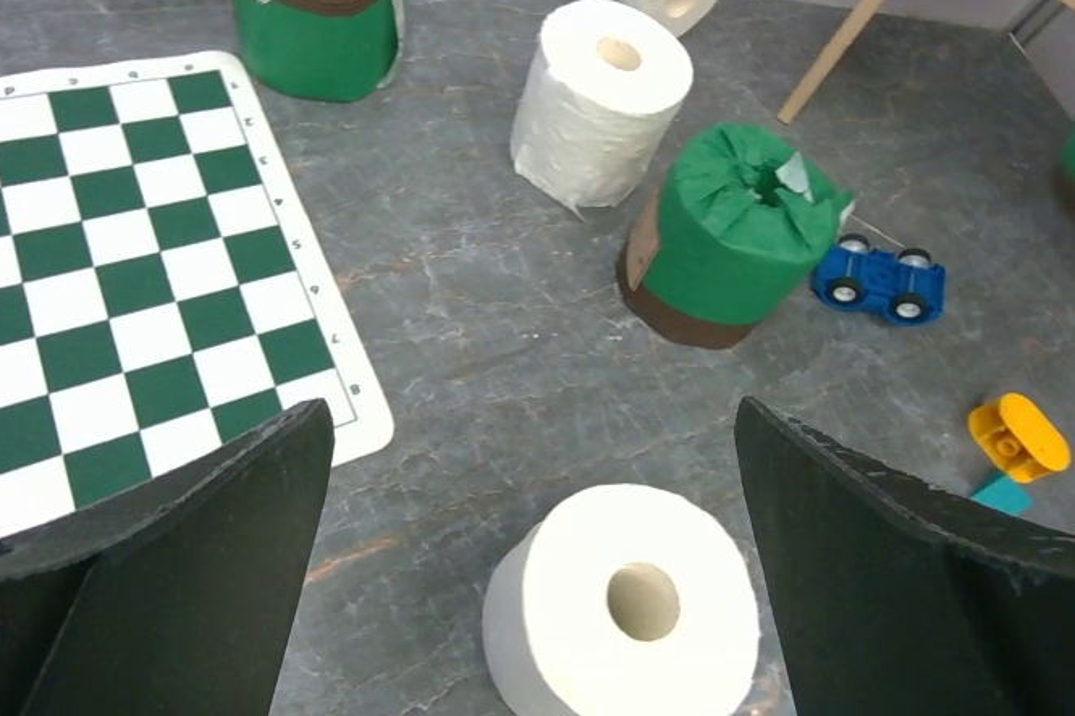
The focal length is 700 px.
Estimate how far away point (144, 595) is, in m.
0.078
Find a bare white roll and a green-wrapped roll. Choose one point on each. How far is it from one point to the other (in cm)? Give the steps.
Bare white roll: pixel (610, 76), depth ≈ 47.1 cm
Green-wrapped roll: pixel (734, 231), depth ≈ 41.4 cm
Difference across the image ≈ 13.2 cm
Depth difference = 47.1 - 41.4 = 5.7 cm
Total distance = sqrt(difference across the image^2 + depth difference^2) = sqrt(13.2^2 + 5.7^2) = 14.4 cm
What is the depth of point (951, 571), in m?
0.073
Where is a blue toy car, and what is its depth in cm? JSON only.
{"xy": [872, 280], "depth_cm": 55.4}
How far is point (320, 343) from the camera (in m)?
0.434
